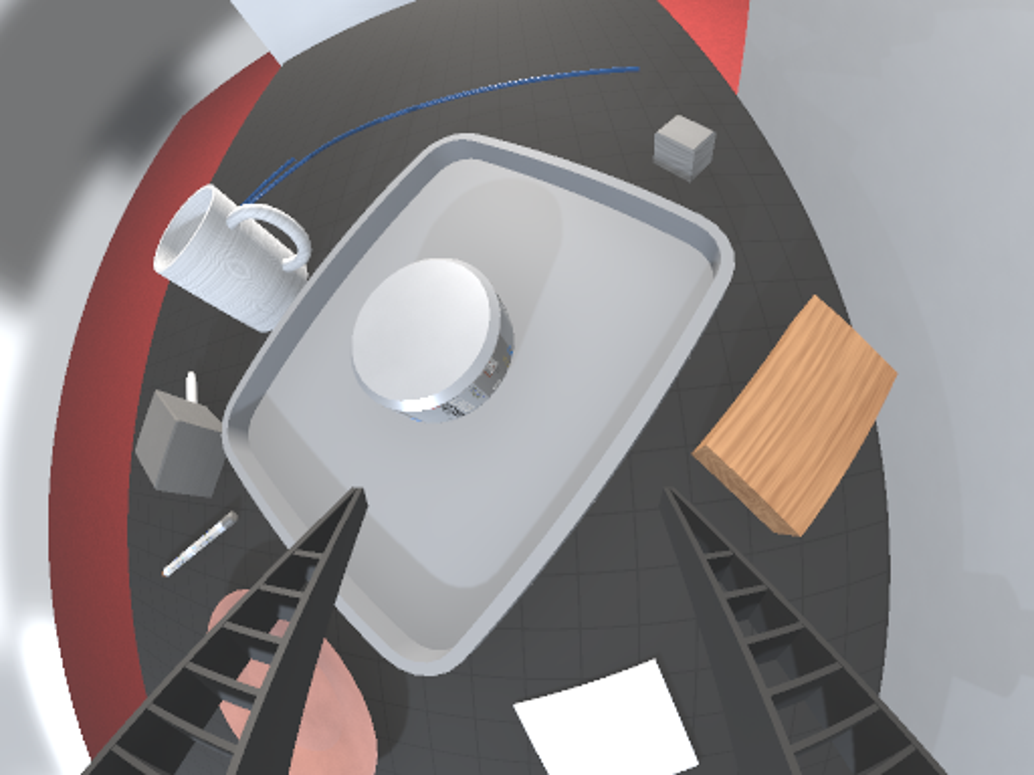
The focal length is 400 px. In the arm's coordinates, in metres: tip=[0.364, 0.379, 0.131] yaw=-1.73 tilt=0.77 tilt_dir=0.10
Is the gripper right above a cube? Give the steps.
Cube: at (180, 447)
Where the gripper would land if lowered vertically: (560, 502)
Gap right in the image ≈ -0.251 m
Gap up in the image ≈ 0.020 m
Image right, in the arm's axes = (cos(yaw), sin(yaw)) = (cos(-1.73), sin(-1.73)) = (-0.159, -0.987)
Image up, in the arm's axes = (-sin(yaw), cos(yaw)) = (0.987, -0.159)
Move = gap right * image right + gap up * image up = -0.251 * (-0.159, -0.987) + 0.020 * (0.987, -0.159) = (0.060, 0.245) m
Target = tip + move = (0.364, 0.379) + (0.060, 0.245) = (0.424, 0.624) m
Distance to move = sqrt(0.060^2 + 0.245^2) = 0.252 m
Lined up (within 0.02 m)? 0.252 >= 0.02, so no
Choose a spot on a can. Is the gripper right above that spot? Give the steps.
Can: at (433, 342)
Where the gripper would land if lowered vertically: (560, 502)
Gap right in the image ≈ -0.054 m
Gap up in the image ≈ 0.074 m
Image right, in the arm's axes = (cos(yaw), sin(yaw)) = (cos(-1.73), sin(-1.73)) = (-0.159, -0.987)
Image up, in the arm's axes = (-sin(yaw), cos(yaw)) = (0.987, -0.159)
Move = gap right * image right + gap up * image up = -0.054 * (-0.159, -0.987) + 0.074 * (0.987, -0.159) = (0.082, 0.042) m
Target = tip + move = (0.364, 0.379) + (0.082, 0.042) = (0.446, 0.421) m
Distance to move = sqrt(0.082^2 + 0.042^2) = 0.092 m
Lined up (within 0.02 m)? 0.092 >= 0.02, so no
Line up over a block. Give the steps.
Block: at (798, 420)
Where the gripper would land if lowered vertically: (560, 502)
Gap right in the image ≈ 0.109 m
Gap up in the image ≈ 0.027 m
Image right, in the arm's axes = (cos(yaw), sin(yaw)) = (cos(-1.73), sin(-1.73)) = (-0.159, -0.987)
Image up, in the arm's axes = (-sin(yaw), cos(yaw)) = (0.987, -0.159)
Move = gap right * image right + gap up * image up = 0.109 * (-0.159, -0.987) + 0.027 * (0.987, -0.159) = (0.009, -0.112) m
Target = tip + move = (0.364, 0.379) + (0.009, -0.112) = (0.373, 0.267) m
Distance to move = sqrt(0.009^2 + (-0.112)^2) = 0.112 m
Lined up already (within 0.02 m)? 0.112 >= 0.02, so no
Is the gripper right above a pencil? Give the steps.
Pencil: at (202, 543)
Where the gripper would land if lowered vertically: (560, 502)
Gap right in the image ≈ -0.271 m
Gap up in the image ≈ -0.051 m
Image right, in the arm's axes = (cos(yaw), sin(yaw)) = (cos(-1.73), sin(-1.73)) = (-0.159, -0.987)
Image up, in the arm's axes = (-sin(yaw), cos(yaw)) = (0.987, -0.159)
Move = gap right * image right + gap up * image up = -0.271 * (-0.159, -0.987) + (-0.051) * (0.987, -0.159) = (-0.007, 0.276) m
Target = tip + move = (0.364, 0.379) + (-0.007, 0.276) = (0.357, 0.655) m
Distance to move = sqrt((-0.007)^2 + 0.276^2) = 0.276 m
Lined up (within 0.02 m)? 0.276 >= 0.02, so no
